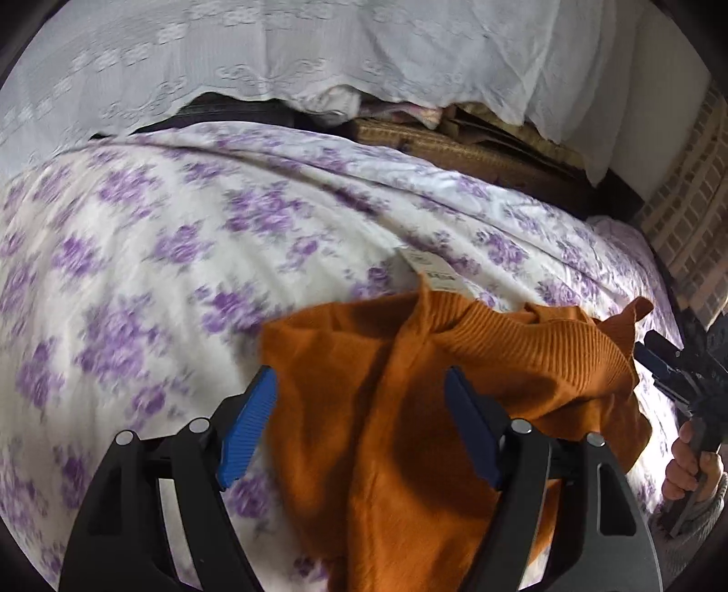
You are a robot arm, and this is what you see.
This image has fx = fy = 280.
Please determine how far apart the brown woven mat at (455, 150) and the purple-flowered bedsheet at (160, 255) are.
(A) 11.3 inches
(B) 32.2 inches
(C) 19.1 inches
C

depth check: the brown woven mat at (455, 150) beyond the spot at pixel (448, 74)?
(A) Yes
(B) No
A

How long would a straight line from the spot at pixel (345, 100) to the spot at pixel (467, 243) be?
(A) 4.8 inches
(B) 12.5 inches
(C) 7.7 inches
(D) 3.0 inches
B

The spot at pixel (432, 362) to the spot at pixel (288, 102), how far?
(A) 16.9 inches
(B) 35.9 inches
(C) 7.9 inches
A

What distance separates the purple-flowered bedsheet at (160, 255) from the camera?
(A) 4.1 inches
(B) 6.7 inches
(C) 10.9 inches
B

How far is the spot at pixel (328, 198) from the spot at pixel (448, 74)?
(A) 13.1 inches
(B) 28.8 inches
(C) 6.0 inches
A

